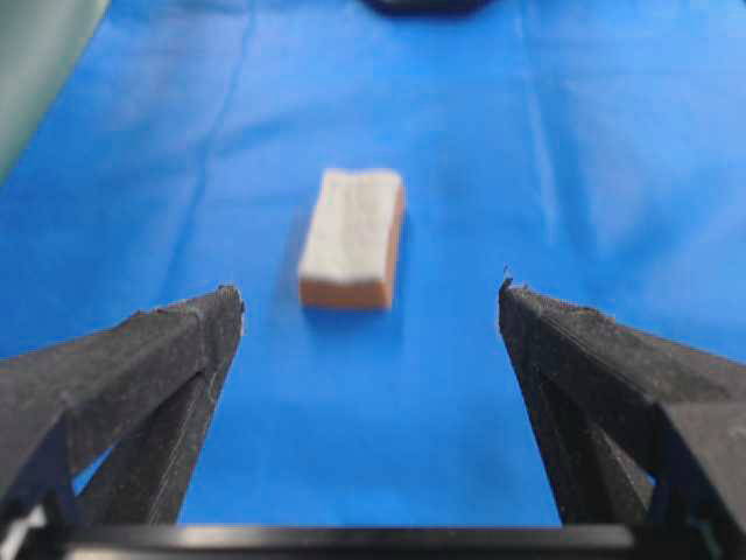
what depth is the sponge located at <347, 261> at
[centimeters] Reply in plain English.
Measured from the camera, the sponge located at <347, 261> is 46.1 cm away.
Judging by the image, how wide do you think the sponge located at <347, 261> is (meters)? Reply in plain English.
The estimated width of the sponge located at <347, 261> is 0.059 m.
